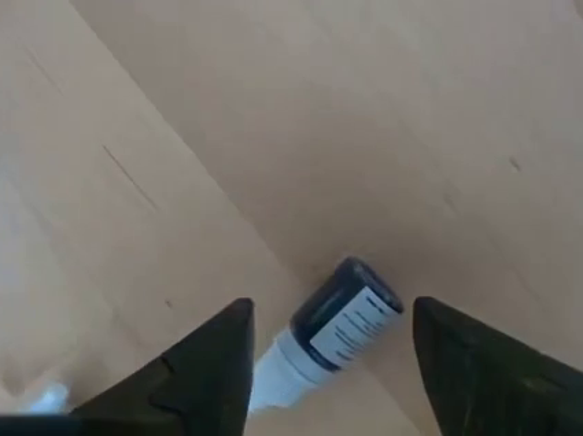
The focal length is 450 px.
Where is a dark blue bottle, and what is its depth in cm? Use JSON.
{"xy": [346, 318], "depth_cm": 10.3}
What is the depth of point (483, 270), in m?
0.116
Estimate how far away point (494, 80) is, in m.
0.108
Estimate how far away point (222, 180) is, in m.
0.119
